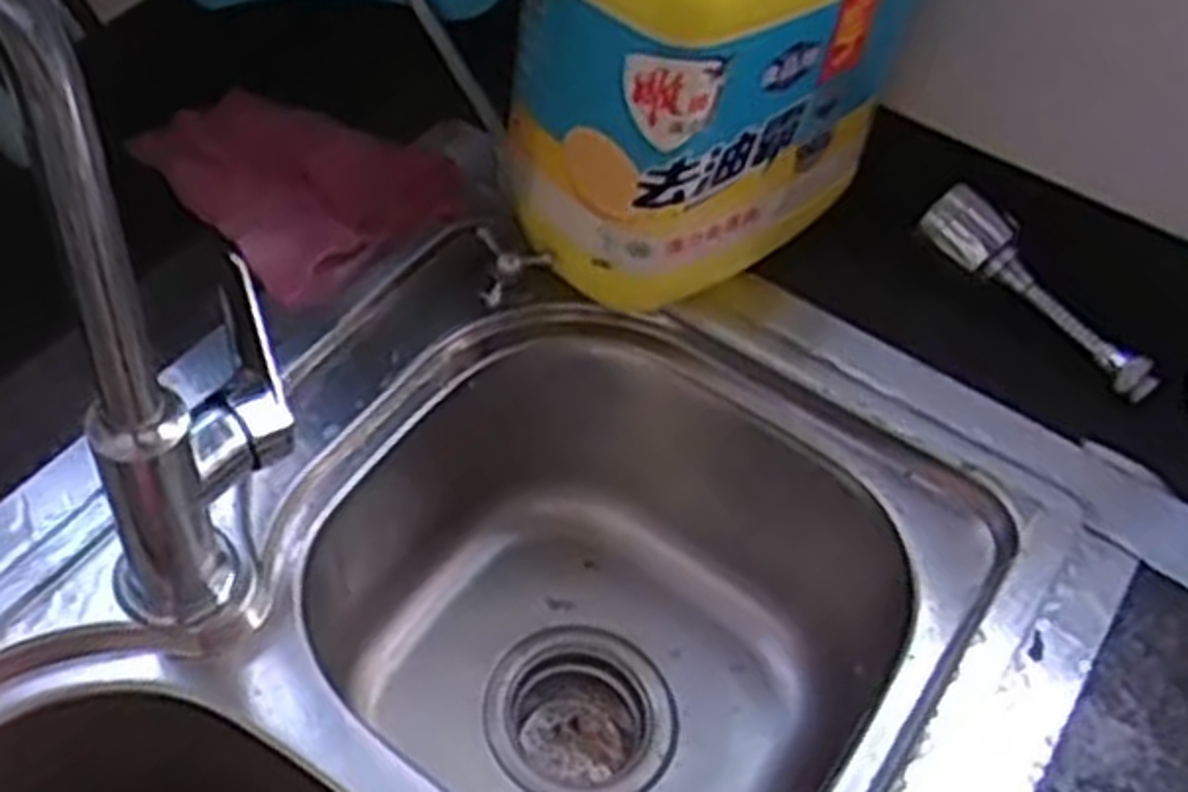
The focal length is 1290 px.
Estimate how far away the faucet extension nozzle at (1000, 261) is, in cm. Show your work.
Opposite edges: (934, 201), (1160, 384)
Actual span: about 16.3 cm
Span in the image = sqrt((1160 - 934)^2 + (384 - 201)^2) = 291 px
Distance from the camera = focal length * actual span / span in the image = 1290 * 16.3 / 291 = 72.3 cm
